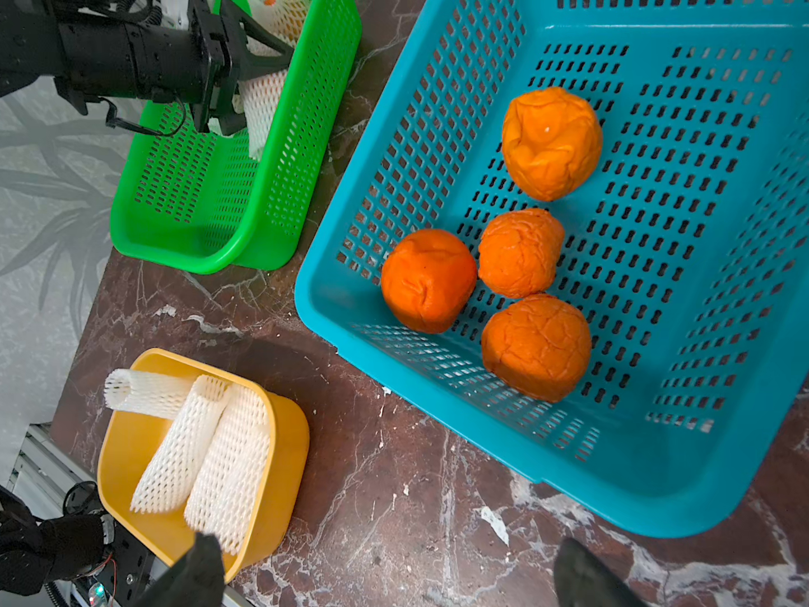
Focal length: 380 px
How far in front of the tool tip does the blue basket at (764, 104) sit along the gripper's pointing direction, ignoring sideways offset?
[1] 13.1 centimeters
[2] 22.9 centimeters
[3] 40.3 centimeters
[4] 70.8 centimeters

2

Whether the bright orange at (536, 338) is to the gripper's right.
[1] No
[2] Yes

2

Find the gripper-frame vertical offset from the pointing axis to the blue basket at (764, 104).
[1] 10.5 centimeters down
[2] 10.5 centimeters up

2

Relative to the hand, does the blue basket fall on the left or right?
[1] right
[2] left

1

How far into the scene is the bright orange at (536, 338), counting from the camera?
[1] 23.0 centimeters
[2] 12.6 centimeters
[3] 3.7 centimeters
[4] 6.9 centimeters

1

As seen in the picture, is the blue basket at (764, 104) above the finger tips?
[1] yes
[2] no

1

